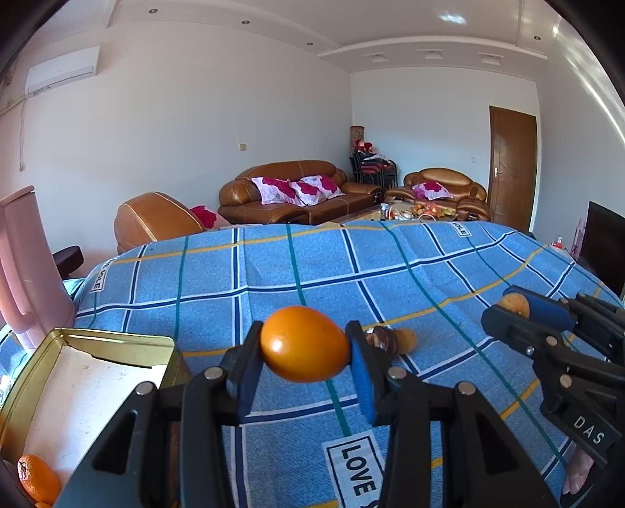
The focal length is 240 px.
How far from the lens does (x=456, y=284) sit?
28.9cm

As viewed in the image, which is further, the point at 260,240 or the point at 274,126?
the point at 274,126

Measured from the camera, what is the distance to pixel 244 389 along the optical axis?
7.5 centimetres

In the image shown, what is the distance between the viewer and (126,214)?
1103 millimetres

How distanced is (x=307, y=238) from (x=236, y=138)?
2699 millimetres

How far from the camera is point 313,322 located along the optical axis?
101 millimetres

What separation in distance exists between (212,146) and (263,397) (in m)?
2.720

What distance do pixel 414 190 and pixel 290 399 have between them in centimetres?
344.6

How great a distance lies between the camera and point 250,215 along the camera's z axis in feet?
7.077

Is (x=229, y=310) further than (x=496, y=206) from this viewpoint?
No

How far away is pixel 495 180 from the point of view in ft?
9.227

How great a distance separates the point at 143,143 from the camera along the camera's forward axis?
1675 millimetres

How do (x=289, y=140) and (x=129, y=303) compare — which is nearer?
(x=129, y=303)

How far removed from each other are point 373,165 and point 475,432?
4019mm

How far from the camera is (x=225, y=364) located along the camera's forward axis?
8.4 cm

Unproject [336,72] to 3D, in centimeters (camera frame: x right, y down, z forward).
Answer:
(56.3, -353.8, 323.6)

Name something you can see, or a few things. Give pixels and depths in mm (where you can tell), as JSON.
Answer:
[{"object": "gold tin", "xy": [97, 340]}, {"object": "orange fruit", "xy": [305, 343], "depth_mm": 93}, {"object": "dark brown fruit", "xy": [381, 339], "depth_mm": 189}, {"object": "small tan fruit", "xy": [406, 339], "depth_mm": 198}]

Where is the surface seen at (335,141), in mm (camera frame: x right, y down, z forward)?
(528, -2200, 3740)
